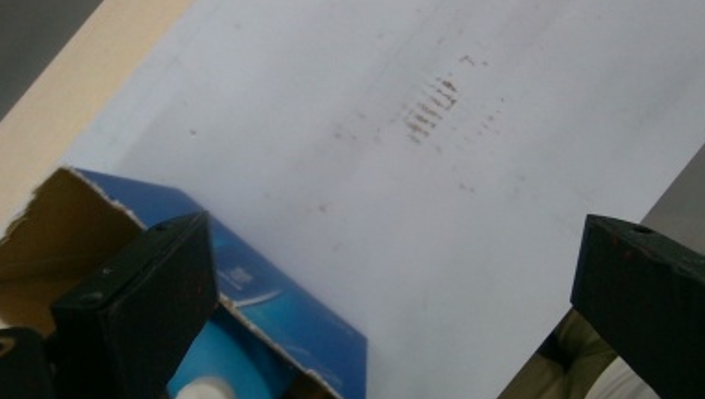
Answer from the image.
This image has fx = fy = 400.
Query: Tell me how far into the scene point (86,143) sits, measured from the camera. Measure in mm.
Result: Approximately 445 mm.
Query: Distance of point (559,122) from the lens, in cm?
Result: About 44.2 cm from the camera.
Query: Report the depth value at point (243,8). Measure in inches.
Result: Depth: 17.8 in.
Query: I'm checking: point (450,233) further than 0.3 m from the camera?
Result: yes
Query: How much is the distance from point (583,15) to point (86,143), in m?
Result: ~0.574 m
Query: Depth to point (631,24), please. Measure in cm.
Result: Roughly 44.6 cm from the viewpoint.
